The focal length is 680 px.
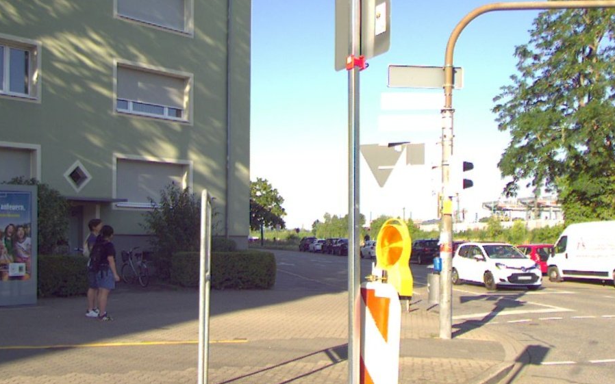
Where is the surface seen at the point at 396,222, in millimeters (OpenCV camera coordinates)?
(431, 144, 3390)

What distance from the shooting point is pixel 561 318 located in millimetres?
13862

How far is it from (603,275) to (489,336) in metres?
17.7

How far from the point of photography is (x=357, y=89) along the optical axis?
128 inches

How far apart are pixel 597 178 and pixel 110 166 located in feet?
87.4

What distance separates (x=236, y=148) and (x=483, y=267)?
30.6ft

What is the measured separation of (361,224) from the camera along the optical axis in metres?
3.30

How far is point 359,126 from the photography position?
3.24 meters

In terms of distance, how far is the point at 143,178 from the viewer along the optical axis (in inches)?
867

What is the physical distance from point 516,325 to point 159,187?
43.3 ft

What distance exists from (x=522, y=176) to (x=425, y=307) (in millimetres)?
27518

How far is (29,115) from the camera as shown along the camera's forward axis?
18856mm

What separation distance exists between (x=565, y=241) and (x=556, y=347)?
66.8ft

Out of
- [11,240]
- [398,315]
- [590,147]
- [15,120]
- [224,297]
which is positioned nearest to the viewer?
[11,240]

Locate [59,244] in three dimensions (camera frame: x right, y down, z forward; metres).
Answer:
(-6.31, 1.26, 16.72)

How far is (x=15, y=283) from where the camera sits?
12.9 meters

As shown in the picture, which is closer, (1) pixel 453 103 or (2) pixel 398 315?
(1) pixel 453 103

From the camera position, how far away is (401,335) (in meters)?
10.8

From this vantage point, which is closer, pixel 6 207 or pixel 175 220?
pixel 6 207

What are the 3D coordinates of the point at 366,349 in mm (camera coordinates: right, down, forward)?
(761, 2003, 8978)

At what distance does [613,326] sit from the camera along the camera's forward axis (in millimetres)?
12445

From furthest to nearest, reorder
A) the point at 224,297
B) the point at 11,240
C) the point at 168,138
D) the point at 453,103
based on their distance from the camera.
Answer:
the point at 168,138 > the point at 224,297 > the point at 11,240 > the point at 453,103

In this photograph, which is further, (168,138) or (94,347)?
(168,138)
